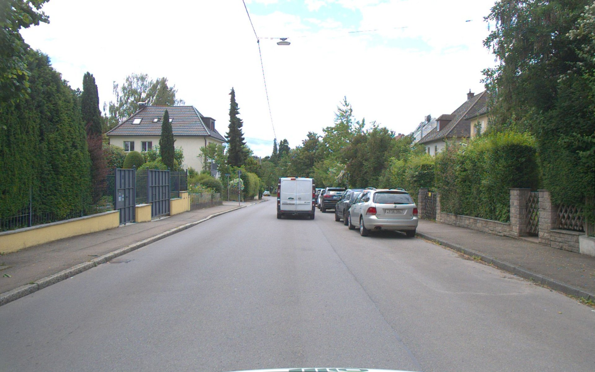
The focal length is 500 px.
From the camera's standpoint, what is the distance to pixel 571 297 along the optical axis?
7076 mm

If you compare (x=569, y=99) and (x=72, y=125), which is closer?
(x=569, y=99)

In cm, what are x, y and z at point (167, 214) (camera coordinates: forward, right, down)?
(2461, -662, 149)

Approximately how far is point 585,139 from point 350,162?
97.9ft

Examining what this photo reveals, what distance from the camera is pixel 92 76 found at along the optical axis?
16147mm

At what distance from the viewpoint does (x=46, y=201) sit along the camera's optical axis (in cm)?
1201

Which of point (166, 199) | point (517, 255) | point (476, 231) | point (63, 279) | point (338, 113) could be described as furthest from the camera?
point (338, 113)

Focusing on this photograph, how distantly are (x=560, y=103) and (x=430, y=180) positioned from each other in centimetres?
1342

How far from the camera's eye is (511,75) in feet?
38.6

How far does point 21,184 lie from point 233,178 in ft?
196

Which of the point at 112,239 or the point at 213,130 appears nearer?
the point at 112,239

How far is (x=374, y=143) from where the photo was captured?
34.6 metres

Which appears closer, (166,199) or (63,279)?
(63,279)

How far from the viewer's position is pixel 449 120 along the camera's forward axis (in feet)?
179

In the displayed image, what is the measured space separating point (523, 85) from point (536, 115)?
1.40m

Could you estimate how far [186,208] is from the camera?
27.8 metres

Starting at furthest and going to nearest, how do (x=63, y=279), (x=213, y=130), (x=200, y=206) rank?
(x=213, y=130) → (x=200, y=206) → (x=63, y=279)

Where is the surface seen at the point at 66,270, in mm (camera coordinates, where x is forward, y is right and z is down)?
(8930, -4208, 1491)

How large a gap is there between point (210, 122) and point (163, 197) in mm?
41209

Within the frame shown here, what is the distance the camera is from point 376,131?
1350 inches

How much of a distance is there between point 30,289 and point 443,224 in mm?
15016

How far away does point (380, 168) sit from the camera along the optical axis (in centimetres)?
3575

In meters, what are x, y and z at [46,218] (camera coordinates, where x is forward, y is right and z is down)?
(12.03, -6.16, 0.80)
